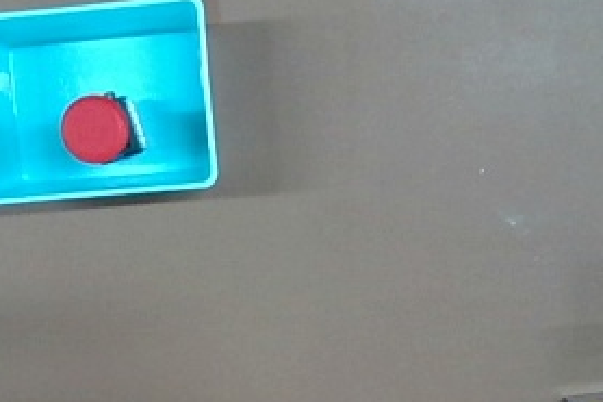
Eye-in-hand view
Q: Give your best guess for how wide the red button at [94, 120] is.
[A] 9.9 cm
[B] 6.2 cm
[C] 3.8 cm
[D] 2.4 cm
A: [C]
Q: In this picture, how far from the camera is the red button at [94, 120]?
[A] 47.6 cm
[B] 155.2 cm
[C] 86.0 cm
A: [A]
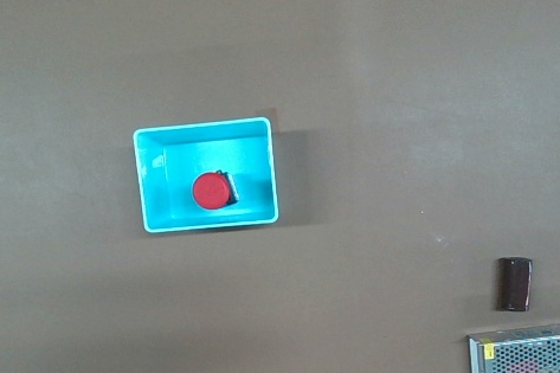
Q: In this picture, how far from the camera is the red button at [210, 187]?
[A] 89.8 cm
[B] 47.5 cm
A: [B]
